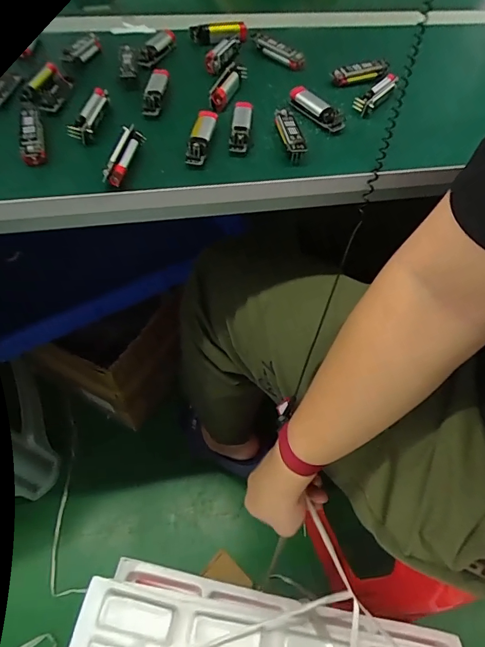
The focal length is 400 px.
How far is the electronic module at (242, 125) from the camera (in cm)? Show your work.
Edge pixels: (243, 101), (238, 155)
Physical span ≈ 4.9 cm
Span in pixels = √((243 − 238)² + (155 − 101)²) = 54 px
Depth = focal length × physical span / span in pixels = 400 × 4.9 / 54 = 36.3 cm
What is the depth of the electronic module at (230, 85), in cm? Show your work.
Edge pixels: (243, 65), (213, 110)
Physical span ≈ 5.4 cm
Span in pixels = √((243 − 213)² + (110 − 65)²) = 54 px
Depth = focal length × physical span / span in pixels = 400 × 5.4 / 54 = 40.0 cm
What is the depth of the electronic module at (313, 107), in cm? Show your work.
Edge pixels: (290, 91), (343, 128)
Physical span ≈ 6.3 cm
Span in pixels = √((343 − 290)² + (128 − 91)²) = 65 px
Depth = focal length × physical span / span in pixels = 400 × 6.3 / 65 = 38.8 cm
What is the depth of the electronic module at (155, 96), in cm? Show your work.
Edge pixels: (161, 68), (148, 117)
Physical span ≈ 4.8 cm
Span in pixels = √((161 − 148)² + (117 − 68)²) = 51 px
Depth = focal length × physical span / span in pixels = 400 × 4.8 / 51 = 37.6 cm
